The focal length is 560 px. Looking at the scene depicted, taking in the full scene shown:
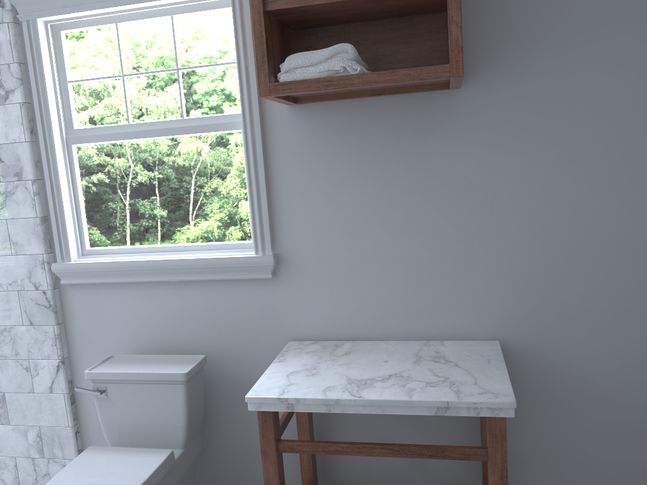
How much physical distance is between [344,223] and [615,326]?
106cm

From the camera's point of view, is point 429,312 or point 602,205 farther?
point 429,312

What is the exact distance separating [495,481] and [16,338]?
13.5 ft

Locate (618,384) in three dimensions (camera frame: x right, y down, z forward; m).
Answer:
(1.09, 0.53, 2.08)

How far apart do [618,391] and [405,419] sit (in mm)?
807

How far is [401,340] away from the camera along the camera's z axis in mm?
2222

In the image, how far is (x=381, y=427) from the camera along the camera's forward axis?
2300 mm

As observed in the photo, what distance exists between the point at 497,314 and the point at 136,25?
14605 millimetres

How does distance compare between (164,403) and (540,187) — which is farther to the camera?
(164,403)

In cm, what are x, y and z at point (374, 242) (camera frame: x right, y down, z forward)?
(20, 0, 218)

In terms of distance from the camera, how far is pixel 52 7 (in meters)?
2.27

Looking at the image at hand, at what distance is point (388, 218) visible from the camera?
216cm

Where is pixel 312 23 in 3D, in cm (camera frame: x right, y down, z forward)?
(-4, -78, 201)

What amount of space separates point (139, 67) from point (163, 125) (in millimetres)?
13234

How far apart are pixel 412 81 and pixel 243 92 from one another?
2.44 ft

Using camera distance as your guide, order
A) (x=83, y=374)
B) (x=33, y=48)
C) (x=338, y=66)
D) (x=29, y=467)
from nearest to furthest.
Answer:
(x=338, y=66) → (x=33, y=48) → (x=83, y=374) → (x=29, y=467)

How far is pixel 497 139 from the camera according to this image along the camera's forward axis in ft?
6.65

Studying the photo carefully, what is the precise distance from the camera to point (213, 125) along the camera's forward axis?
228 centimetres

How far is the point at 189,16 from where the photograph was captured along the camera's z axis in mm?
14542

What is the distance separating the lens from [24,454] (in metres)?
4.37

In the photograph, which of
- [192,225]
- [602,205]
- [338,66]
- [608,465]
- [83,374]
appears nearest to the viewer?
[338,66]

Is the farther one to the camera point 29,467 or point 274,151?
point 29,467

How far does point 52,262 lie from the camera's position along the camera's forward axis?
97.9 inches
